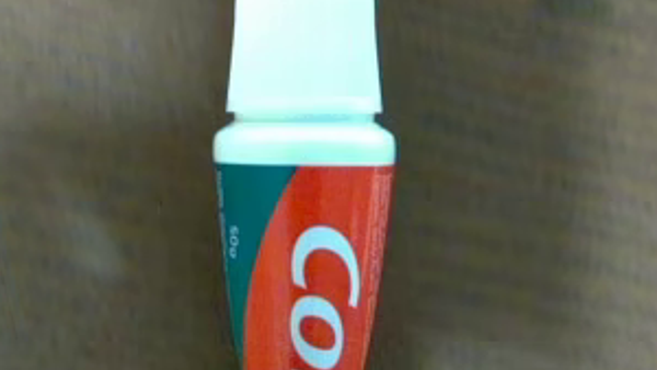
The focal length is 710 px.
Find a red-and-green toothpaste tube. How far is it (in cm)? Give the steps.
Location: (305, 149)
Edges: (226, 261), (382, 261)
Size in the image = 382 - 226 = 156 px
Physical size ≈ 1.7 cm
Distance from the camera = focal length · physical size / size in the image = 710 · 1.7 / 156 = 7.7 cm
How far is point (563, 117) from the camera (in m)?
0.103
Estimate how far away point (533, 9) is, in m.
0.102
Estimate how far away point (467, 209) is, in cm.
10.3
